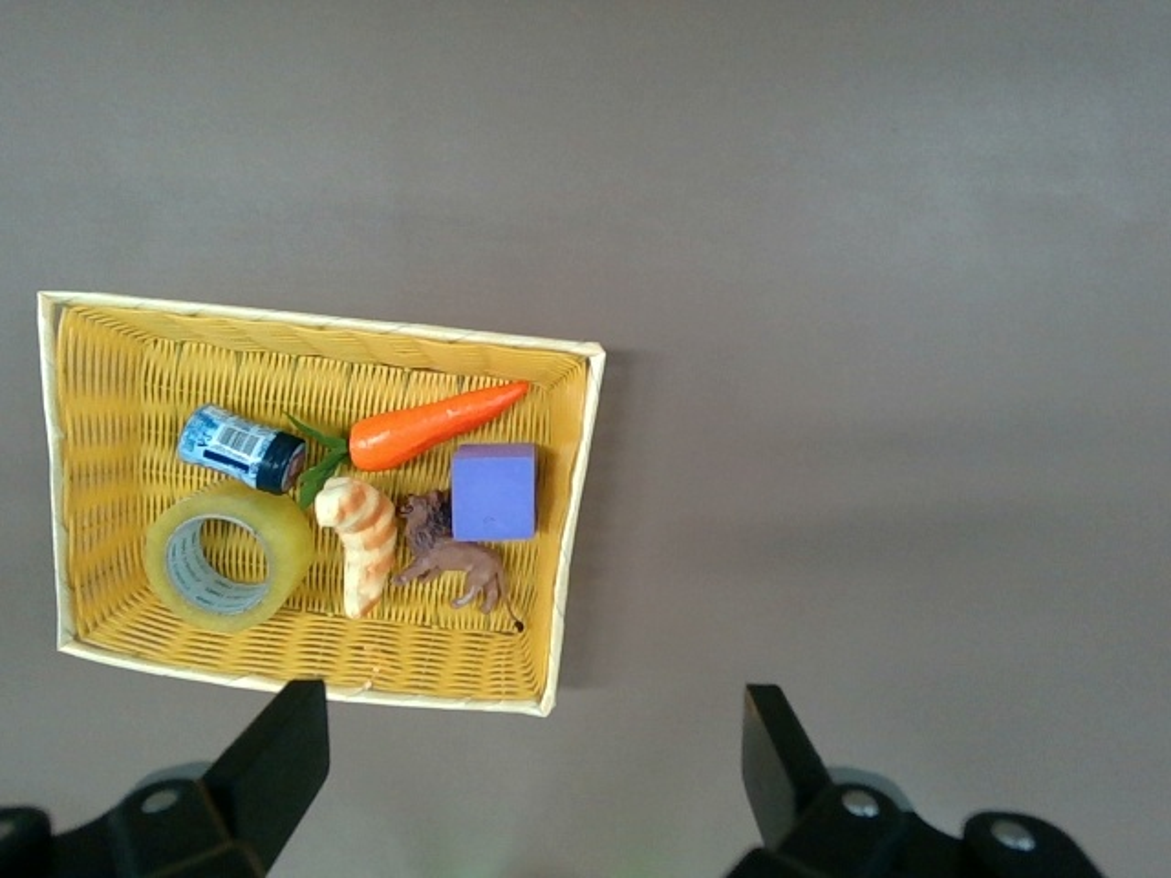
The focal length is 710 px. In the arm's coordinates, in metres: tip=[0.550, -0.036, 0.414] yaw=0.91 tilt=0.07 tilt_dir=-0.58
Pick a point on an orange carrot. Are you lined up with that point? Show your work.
Orange carrot: at (385, 439)
Spot straight below the gripper: (567, 427)
Offset right in the picture ≈ -0.137 m
Offset up in the picture ≈ -0.008 m
Picture right, in the arm's axes = (cos(yaw), sin(yaw)) = (cos(0.91), sin(0.91)) = (0.614, 0.790)
Picture up, in the arm's axes = (-sin(yaw), cos(yaw)) = (-0.790, 0.614)
Move = offset right × picture right + offset up × picture up = -0.137 × (0.614, 0.790) + (-0.008) × (-0.790, 0.614) = (-0.078, -0.113) m
Target = tip + move = (0.550, -0.036) + (-0.078, -0.113) = (0.472, -0.149) m
Length of the move = √((-0.078)² + (-0.113)²) = 0.137 m
Lined up (within 0.02 m)? 0.137 ≥ 0.02, so no
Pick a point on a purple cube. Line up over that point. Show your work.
Purple cube: at (494, 476)
Spot straight below the gripper: (567, 427)
Offset right in the picture ≈ -0.053 m
Offset up in the picture ≈ -0.031 m
Picture right, in the arm's axes = (cos(yaw), sin(yaw)) = (cos(0.91), sin(0.91)) = (0.614, 0.790)
Picture up, in the arm's axes = (-sin(yaw), cos(yaw)) = (-0.790, 0.614)
Move = offset right × picture right + offset up × picture up = -0.053 × (0.614, 0.790) + (-0.031) × (-0.790, 0.614) = (-0.008, -0.061) m
Target = tip + move = (0.550, -0.036) + (-0.008, -0.061) = (0.542, -0.097) m
Length of the move = √((-0.008)² + (-0.061)²) = 0.062 m
Lined up before the move (within 0.02 m)? 0.062 ≥ 0.02, so no
